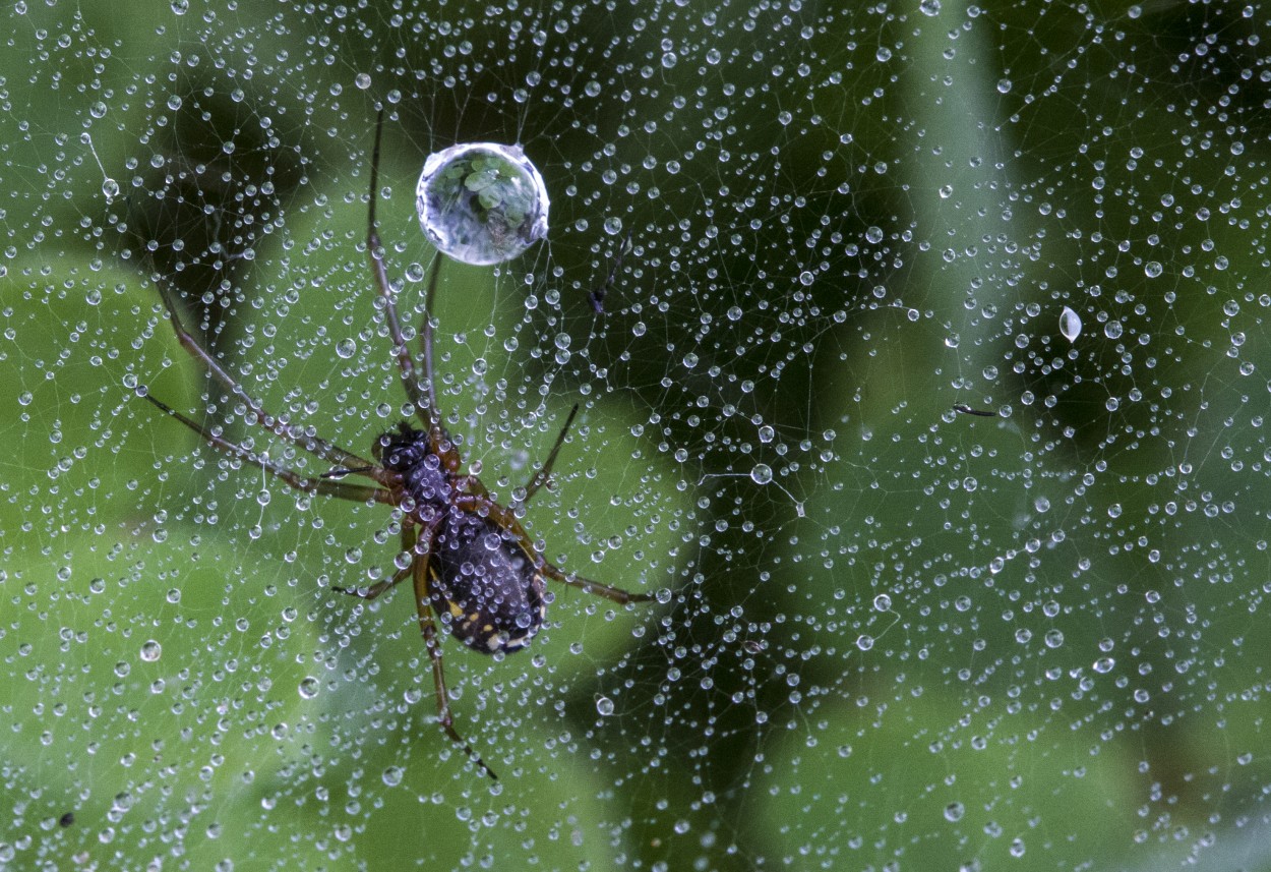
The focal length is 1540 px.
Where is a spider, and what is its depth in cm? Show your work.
Pixel: (427, 499)
Endpoints: (158, 275), (524, 646)
Span in pixels = sqrt((524 - 158)^2 + (646 - 275)^2) = 521 px
Real span ≈ 1.3 cm
Depth = focal length * real span / span in pixels = 1540 * 1.3 / 521 = 3.8 cm
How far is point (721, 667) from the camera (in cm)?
3.8
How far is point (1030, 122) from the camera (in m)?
0.038
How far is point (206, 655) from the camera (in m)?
0.037
